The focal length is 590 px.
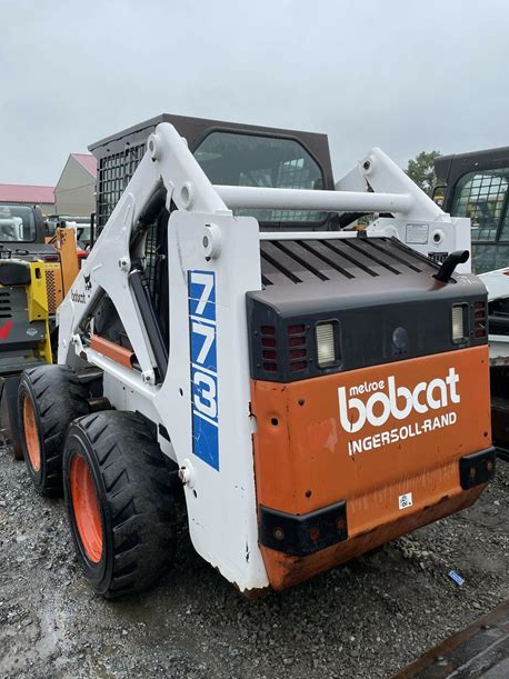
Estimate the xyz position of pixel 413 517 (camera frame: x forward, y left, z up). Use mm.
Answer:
(2387, -646, -720)

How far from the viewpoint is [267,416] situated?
2.02 m

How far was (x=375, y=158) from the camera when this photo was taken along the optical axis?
317 centimetres

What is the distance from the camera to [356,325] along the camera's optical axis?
2.17 metres

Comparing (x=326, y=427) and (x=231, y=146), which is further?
(x=231, y=146)

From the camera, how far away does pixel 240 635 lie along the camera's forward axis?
2.55 m

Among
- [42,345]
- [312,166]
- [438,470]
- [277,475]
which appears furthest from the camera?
[42,345]

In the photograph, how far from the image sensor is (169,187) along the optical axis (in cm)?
247

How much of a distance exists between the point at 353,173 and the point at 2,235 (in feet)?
16.5

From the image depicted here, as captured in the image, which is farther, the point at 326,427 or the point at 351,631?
the point at 351,631

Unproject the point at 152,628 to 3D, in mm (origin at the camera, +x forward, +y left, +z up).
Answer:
(2605, 450, -1280)

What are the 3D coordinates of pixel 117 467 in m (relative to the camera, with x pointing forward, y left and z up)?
(2.59, 0.60, -0.56)

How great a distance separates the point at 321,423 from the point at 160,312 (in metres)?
1.15

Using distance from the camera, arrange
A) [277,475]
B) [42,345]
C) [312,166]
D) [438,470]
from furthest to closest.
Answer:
[42,345] > [312,166] > [438,470] > [277,475]

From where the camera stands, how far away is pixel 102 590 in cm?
268

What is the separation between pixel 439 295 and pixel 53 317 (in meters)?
4.67

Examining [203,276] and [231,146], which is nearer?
[203,276]

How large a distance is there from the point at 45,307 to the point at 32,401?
84.2 inches

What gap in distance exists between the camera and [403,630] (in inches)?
101

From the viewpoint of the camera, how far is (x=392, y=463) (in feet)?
7.41

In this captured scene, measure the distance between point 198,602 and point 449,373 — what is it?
5.13 feet

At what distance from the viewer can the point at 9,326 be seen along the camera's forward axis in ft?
18.4

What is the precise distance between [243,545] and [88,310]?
2046 millimetres
